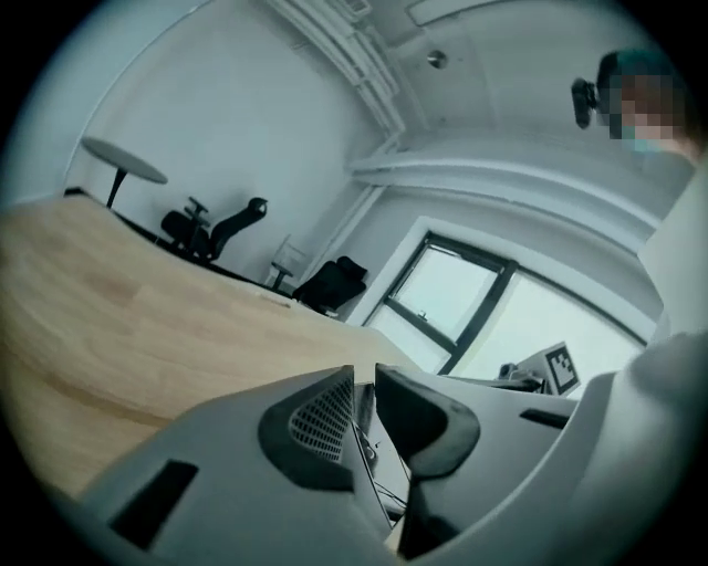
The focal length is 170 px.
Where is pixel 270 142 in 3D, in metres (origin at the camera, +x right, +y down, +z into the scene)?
(-0.974, -1.559, 1.388)

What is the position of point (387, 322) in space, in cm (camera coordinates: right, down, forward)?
(30.4, 41.4, 173.5)

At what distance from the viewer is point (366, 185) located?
2234mm

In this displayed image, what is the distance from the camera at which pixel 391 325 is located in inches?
66.81

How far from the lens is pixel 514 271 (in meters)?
1.100

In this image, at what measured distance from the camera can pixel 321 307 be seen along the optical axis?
1060mm

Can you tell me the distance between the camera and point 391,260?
5.492 ft

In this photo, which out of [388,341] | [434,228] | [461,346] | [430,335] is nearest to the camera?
[388,341]

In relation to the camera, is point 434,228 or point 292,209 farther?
point 292,209

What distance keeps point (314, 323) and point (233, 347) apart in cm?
32.2

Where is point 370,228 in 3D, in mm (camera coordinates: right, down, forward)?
(138, -695, 2043)

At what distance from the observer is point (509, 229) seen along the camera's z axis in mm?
1014

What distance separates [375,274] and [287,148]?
177.2 centimetres

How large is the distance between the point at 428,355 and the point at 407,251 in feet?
3.510

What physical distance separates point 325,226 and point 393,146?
1451mm

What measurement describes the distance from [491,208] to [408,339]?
1.420 m

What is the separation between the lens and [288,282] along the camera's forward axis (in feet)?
6.417

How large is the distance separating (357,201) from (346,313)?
4.576 feet

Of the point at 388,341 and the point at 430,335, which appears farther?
the point at 430,335

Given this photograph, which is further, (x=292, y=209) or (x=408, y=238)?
(x=292, y=209)

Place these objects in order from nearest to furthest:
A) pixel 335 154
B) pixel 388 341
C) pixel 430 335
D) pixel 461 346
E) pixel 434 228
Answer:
pixel 388 341, pixel 461 346, pixel 430 335, pixel 434 228, pixel 335 154

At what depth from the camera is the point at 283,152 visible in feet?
5.001

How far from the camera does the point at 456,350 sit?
47.31 inches
